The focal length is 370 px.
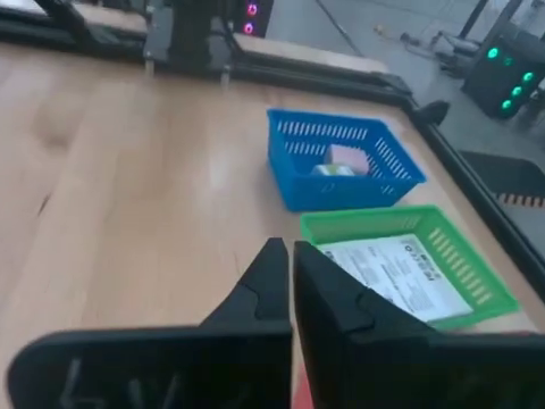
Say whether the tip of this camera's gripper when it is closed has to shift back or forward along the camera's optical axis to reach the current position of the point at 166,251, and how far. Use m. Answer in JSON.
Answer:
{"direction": "forward", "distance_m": 0.200}

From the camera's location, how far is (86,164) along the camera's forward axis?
0.358 m

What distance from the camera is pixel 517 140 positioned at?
2810 millimetres

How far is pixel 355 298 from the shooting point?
0.072 metres

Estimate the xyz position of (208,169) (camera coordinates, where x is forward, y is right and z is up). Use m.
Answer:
(0.399, -0.069, 0.038)

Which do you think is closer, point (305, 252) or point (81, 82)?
point (305, 252)

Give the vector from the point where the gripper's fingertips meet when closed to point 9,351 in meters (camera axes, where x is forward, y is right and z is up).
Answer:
(0.115, -0.172, -0.073)

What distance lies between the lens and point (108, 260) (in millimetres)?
288

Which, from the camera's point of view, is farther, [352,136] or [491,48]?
[491,48]

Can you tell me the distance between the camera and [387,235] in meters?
0.357

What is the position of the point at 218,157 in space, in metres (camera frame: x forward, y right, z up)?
(0.418, -0.061, 0.054)

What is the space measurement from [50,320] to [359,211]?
252 millimetres

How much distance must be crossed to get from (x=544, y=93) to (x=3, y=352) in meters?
3.816

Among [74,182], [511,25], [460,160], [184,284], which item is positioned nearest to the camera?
[184,284]

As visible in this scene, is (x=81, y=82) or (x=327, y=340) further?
(x=81, y=82)

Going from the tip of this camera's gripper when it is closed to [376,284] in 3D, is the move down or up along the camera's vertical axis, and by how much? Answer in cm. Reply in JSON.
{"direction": "down", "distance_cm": 4.7}

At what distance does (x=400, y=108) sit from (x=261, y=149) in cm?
31.4

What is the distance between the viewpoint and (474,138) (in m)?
2.643

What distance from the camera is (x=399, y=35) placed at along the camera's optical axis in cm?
389.6

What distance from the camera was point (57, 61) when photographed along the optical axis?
18.80 inches

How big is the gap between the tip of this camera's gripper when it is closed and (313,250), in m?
0.014

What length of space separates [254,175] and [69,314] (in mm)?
228

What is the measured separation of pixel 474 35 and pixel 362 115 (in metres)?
3.956

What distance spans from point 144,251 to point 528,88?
3.590 m

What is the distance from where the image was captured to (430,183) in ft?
1.607

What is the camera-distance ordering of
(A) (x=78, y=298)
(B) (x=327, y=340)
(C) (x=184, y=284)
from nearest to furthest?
(B) (x=327, y=340) → (A) (x=78, y=298) → (C) (x=184, y=284)

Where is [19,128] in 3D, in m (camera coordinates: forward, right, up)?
(0.371, -0.260, 0.078)
